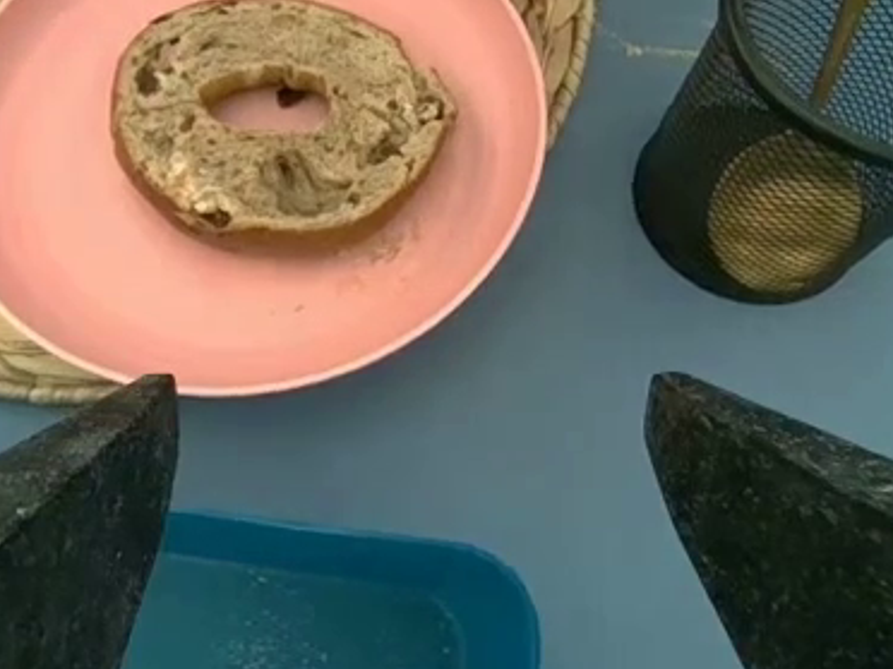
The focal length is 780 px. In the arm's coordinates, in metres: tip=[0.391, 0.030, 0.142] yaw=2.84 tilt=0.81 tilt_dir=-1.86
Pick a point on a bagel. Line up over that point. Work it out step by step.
Bagel: pixel (243, 183)
Going straight down, the gripper lands at: (401, 545)
Offset right in the picture ≈ -0.049 m
Offset up in the picture ≈ 0.102 m
Picture right, in the arm's axes = (cos(yaw), sin(yaw)) = (cos(2.84), sin(2.84)) = (-0.955, 0.297)
Picture up, in the arm's axes = (-sin(yaw), cos(yaw)) = (-0.297, -0.955)
Move = offset right · picture right + offset up · picture up = -0.049 · (-0.955, 0.297) + 0.102 · (-0.297, -0.955) = (0.017, -0.112) m
Goal = tip + move = (0.391, 0.030) + (0.017, -0.112) = (0.408, -0.082) m
Length of the move = √(0.017² + (-0.112)²) = 0.113 m
Lined up already (within 0.02 m)? 0.113 ≥ 0.02, so no
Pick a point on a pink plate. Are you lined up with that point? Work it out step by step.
Pink plate: pixel (142, 303)
Going straight down, the gripper lands at: (401, 545)
Offset right in the picture ≈ -0.083 m
Offset up in the picture ≈ 0.073 m
Picture right, in the arm's axes = (cos(yaw), sin(yaw)) = (cos(2.84), sin(2.84)) = (-0.955, 0.297)
Picture up, in the arm's axes = (-sin(yaw), cos(yaw)) = (-0.297, -0.955)
Move = offset right · picture right + offset up · picture up = -0.083 · (-0.955, 0.297) + 0.073 · (-0.297, -0.955) = (0.058, -0.094) m
Goal = tip + move = (0.391, 0.030) + (0.058, -0.094) = (0.449, -0.064) m
Length of the move = √(0.058² + (-0.094)²) = 0.110 m
Lined up (within 0.02 m)? 0.110 ≥ 0.02, so no
